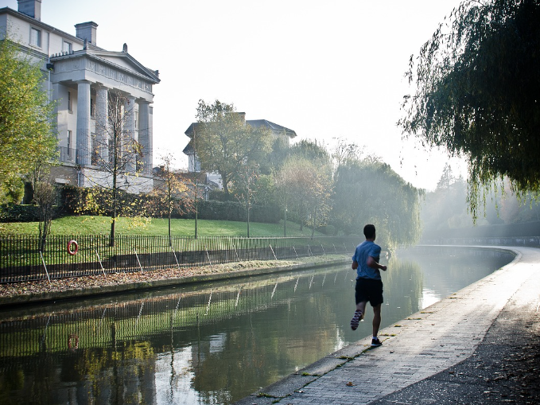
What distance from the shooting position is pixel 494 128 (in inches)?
419

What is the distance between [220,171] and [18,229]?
28.0m

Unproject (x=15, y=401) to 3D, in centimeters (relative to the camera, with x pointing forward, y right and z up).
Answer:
(626, -325, -254)

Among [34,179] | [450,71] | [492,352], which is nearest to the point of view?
[492,352]

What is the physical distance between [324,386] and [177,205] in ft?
105

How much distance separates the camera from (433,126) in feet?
39.1

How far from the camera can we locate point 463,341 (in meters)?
8.06

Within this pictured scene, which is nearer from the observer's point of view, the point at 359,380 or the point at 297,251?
the point at 359,380

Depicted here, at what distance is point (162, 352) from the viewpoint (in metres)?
9.05

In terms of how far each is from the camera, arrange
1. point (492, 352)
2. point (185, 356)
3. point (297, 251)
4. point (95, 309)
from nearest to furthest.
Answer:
point (492, 352) < point (185, 356) < point (95, 309) < point (297, 251)

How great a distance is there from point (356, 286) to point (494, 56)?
5.28 metres

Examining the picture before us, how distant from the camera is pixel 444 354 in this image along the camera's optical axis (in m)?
7.22

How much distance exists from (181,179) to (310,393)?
2942cm

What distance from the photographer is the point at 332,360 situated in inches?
285

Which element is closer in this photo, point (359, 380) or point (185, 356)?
point (359, 380)

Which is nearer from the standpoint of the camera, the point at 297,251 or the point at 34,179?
the point at 34,179

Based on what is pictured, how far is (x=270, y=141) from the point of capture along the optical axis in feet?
186

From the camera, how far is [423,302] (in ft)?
53.4

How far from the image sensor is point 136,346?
959 cm

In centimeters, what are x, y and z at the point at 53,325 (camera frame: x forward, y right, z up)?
(1225, -540, -306)

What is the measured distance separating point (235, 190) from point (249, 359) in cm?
3943

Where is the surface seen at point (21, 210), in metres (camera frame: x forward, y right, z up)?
(26.27, -13.29, -0.43)

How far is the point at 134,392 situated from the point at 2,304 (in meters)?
10.8
